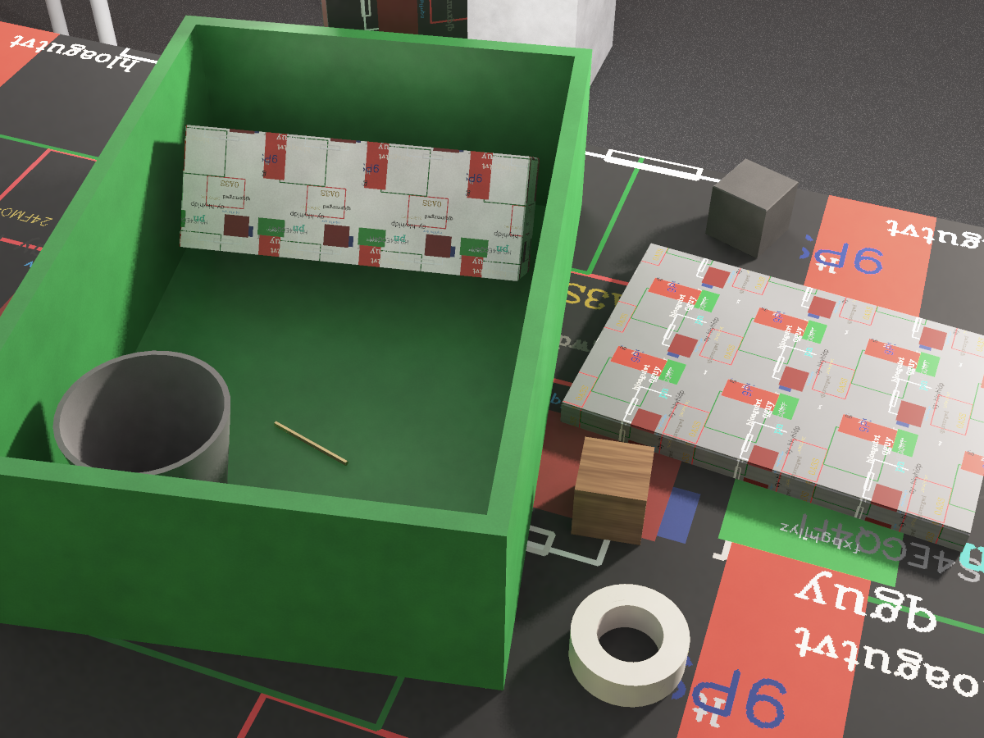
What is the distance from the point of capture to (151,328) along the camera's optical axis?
2.578 feet

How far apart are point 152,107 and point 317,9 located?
207.9cm

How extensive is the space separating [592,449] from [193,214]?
0.29m

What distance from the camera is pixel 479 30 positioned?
237.3 centimetres

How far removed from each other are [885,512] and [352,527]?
0.980ft

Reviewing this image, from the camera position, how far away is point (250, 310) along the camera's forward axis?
0.80 m

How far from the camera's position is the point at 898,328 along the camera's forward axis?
77.1 cm

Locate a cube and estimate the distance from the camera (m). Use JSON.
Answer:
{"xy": [612, 490], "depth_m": 0.654}

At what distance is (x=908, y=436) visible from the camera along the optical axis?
0.71 metres

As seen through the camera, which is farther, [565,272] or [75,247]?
[565,272]

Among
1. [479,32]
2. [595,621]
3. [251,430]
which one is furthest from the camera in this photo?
[479,32]

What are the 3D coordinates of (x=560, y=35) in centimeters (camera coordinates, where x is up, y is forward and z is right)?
(60.1, 232.1, 12.3)

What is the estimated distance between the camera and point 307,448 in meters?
0.72

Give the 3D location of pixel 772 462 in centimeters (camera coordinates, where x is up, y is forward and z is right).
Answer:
(-5.0, 69.6, 15.2)

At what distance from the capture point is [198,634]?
2.031 ft

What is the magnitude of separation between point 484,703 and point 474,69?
0.40 meters

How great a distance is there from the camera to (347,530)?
1.780 ft

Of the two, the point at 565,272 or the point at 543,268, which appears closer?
the point at 543,268
